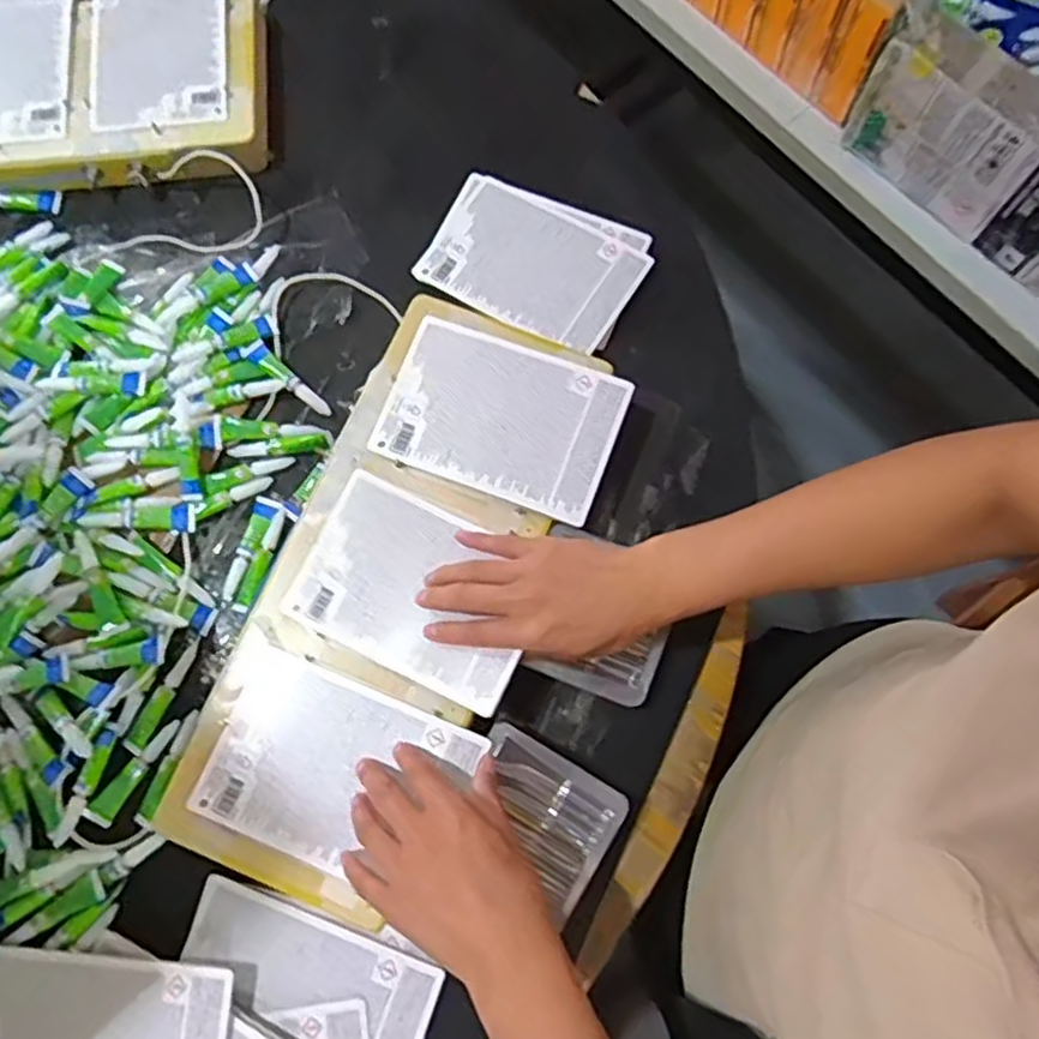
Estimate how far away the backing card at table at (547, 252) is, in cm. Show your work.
Edge pixels: (438, 228), (629, 301)
Real size ≈ 17.1 cm
Size in the image = √((629 − 438)² + (301 − 228)²) = 204 px
Focal length ≈ 780 px
Depth = focal length × real size ÷ size in the image = 780 × 17.1 ÷ 204 = 65.4 cm
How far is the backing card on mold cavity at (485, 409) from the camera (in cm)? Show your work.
Edge pixels: (396, 377), (610, 455)
Real size ≈ 16.9 cm
Size in the image = √((610 − 396)² + (455 − 377)²) = 228 px
Depth = focal length × real size ÷ size in the image = 780 × 16.9 ÷ 228 = 57.8 cm
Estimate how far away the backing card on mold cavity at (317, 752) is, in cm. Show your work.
Edge pixels: (251, 668), (477, 769)
Real size ≈ 16.3 cm
Size in the image = √((477 − 251)² + (769 − 668)²) = 248 px
Depth = focal length × real size ÷ size in the image = 780 × 16.3 ÷ 248 = 51.3 cm
